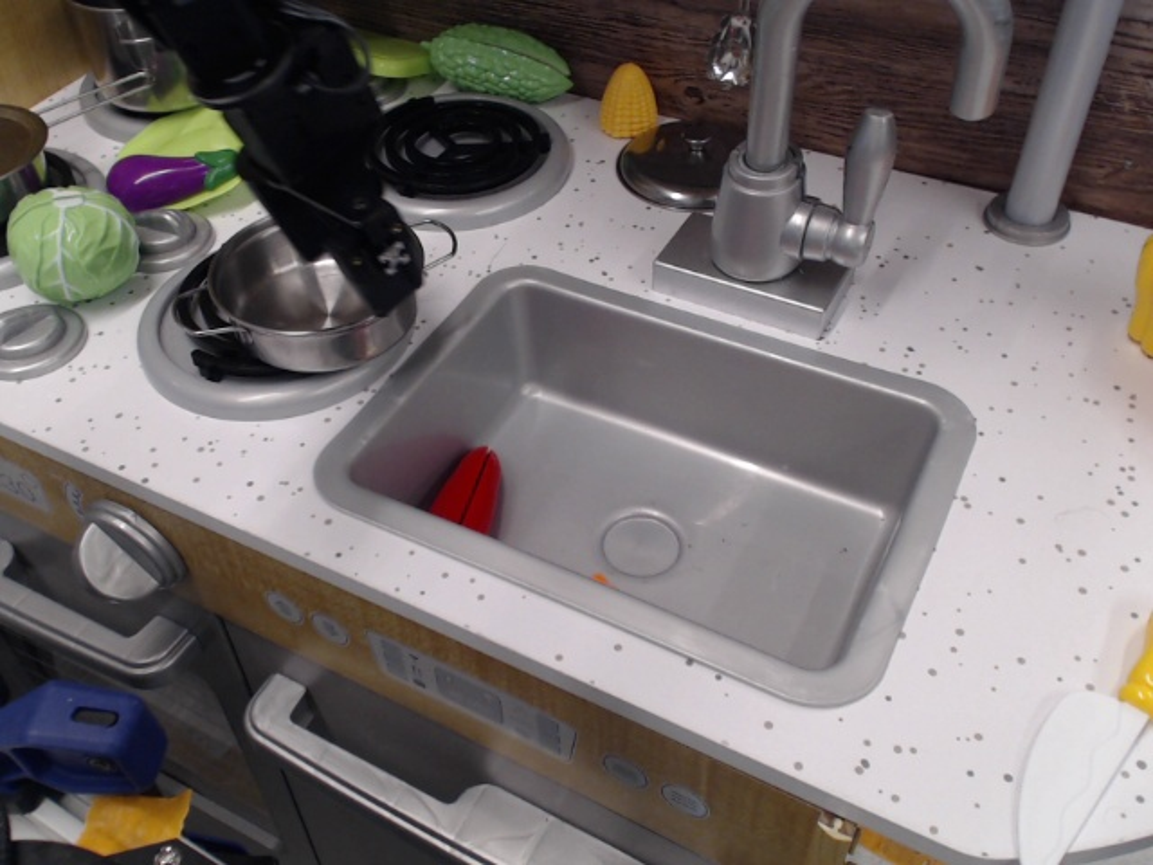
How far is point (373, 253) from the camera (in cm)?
41.2
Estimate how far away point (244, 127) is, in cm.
39.3
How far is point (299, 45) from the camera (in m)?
0.375
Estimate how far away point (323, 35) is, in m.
0.379
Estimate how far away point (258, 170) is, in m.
0.442
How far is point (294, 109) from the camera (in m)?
0.387
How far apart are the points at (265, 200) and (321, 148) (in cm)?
5.9
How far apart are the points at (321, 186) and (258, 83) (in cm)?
4.5
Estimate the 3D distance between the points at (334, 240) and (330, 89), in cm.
5.4
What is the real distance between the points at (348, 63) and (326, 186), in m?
0.044
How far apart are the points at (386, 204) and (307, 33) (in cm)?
6.5
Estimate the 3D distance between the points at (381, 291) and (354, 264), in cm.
2.3
